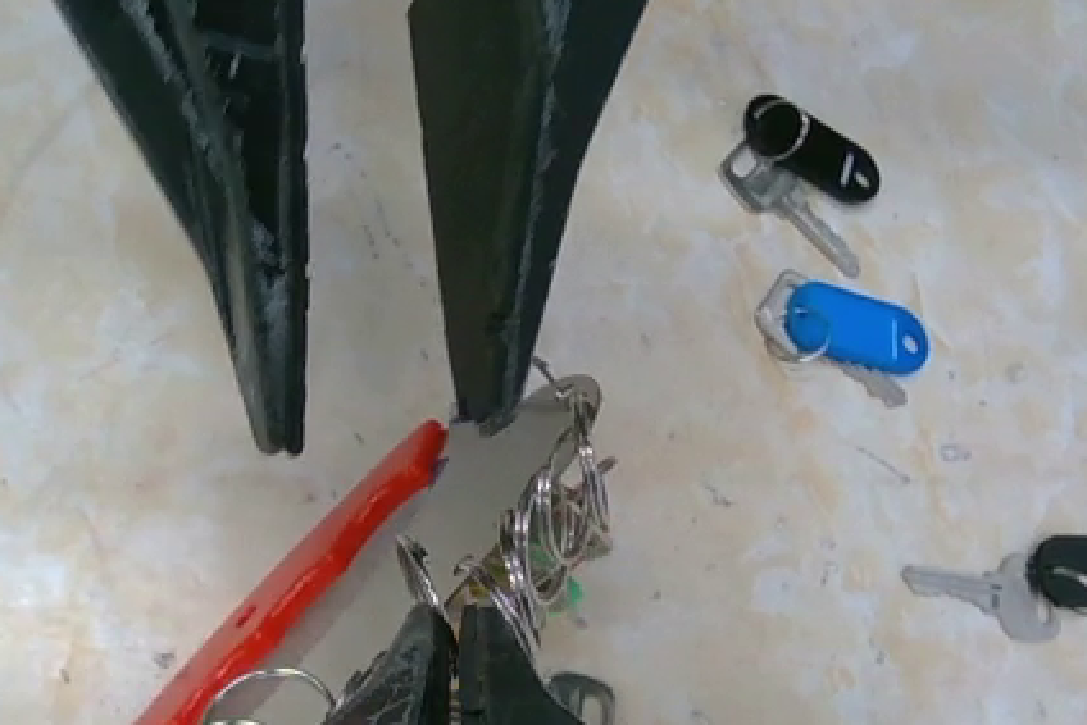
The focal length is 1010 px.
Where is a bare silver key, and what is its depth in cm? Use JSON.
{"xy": [765, 188], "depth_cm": 30.0}
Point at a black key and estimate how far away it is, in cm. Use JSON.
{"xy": [793, 139], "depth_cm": 29.6}
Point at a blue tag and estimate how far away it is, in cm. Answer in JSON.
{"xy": [839, 324], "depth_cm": 29.2}
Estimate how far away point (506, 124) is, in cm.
12.4
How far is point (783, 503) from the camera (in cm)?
28.2
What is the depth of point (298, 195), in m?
0.117
